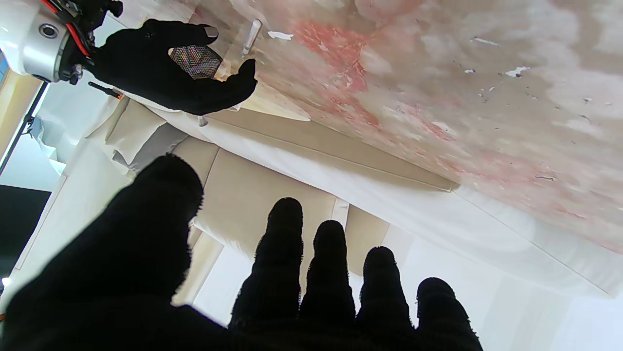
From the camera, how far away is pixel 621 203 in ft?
0.77

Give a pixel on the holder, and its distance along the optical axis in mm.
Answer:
[196, 61], 502 mm

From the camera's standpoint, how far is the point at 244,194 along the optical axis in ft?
2.19

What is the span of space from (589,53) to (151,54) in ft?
1.13

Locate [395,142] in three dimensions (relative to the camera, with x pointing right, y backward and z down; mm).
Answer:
(135, -443, -63)

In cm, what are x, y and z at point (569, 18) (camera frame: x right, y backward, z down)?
(10.4, -10.5, -6.5)

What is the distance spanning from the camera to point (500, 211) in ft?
1.52

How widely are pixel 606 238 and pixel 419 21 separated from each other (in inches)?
16.62

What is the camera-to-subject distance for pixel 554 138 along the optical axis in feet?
0.63

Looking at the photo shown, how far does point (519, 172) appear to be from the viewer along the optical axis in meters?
0.29

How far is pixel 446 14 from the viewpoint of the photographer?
13.7 centimetres

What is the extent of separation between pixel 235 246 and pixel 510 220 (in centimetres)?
56.3

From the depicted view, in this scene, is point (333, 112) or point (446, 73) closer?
point (446, 73)

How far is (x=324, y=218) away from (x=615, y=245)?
0.46 meters

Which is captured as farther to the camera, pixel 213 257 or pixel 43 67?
pixel 213 257

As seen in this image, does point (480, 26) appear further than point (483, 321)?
No

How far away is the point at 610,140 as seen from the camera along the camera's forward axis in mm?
161

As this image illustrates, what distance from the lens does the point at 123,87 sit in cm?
29.4
